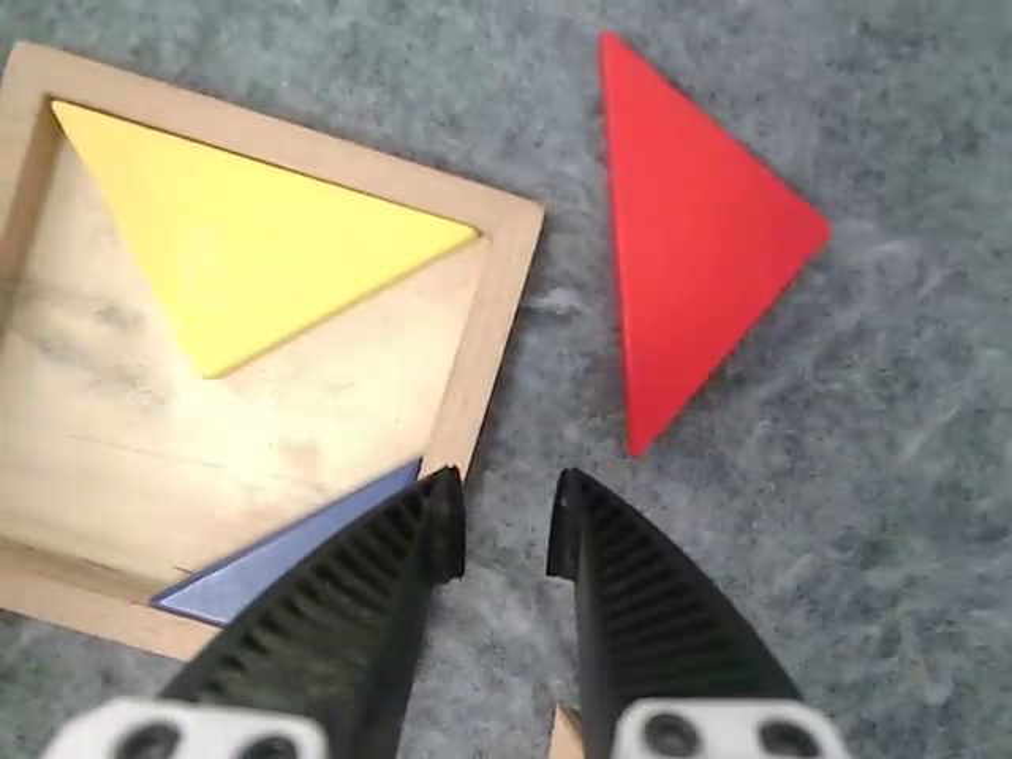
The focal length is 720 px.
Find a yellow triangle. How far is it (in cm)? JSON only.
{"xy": [239, 255], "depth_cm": 16.1}
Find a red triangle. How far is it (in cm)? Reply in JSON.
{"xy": [696, 237], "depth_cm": 16.2}
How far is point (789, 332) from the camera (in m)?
0.171
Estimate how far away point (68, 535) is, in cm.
16.9
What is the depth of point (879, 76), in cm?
17.1
